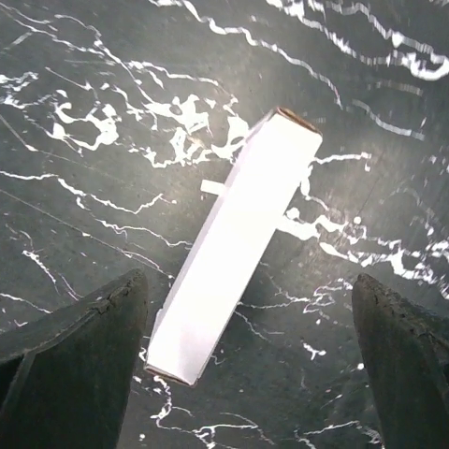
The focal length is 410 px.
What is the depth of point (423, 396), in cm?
8.6
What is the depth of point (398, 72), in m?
0.267
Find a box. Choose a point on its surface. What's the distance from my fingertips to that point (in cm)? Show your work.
Where the fingertips would meet: at (249, 276), depth: about 14.9 cm
Box: at (283, 139), depth: about 17.8 cm
Forward = object depth - fingertip depth = 17.8 - 14.9 = 2.9 cm
Right of the fingertips: about 1.5 cm
Down from the fingertips: about -5.7 cm
Straight-line distance = sqrt(forward^2 + right^2 + down^2) = sqrt(2.9^2 + 1.5^2 + (-5.7)^2) = 6.6 cm
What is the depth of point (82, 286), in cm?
25.4
